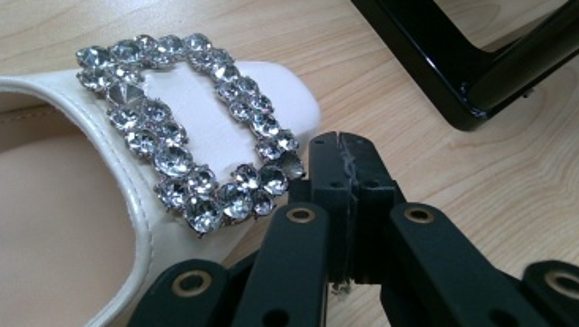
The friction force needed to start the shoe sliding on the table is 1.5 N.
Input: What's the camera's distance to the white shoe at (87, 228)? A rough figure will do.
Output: The image puts the white shoe at (87, 228) at a depth of 4 inches.
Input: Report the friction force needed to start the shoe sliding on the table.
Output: The friction force needed to start the shoe sliding is 1.5 N.
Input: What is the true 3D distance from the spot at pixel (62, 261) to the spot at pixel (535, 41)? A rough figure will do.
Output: As the crow flies, the spot at pixel (62, 261) to the spot at pixel (535, 41) is 7 inches.
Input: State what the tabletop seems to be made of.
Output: The tabletop seems to be made of light wood or a wood-look laminate.
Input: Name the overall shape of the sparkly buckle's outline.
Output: Roughly rectangular
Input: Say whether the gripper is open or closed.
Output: Closed
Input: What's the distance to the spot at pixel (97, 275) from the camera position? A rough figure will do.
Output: Seen from the camera, the spot at pixel (97, 275) lies at a depth of 4 inches.
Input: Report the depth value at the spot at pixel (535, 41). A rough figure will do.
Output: The range from the camera to the spot at pixel (535, 41) is 5 inches.
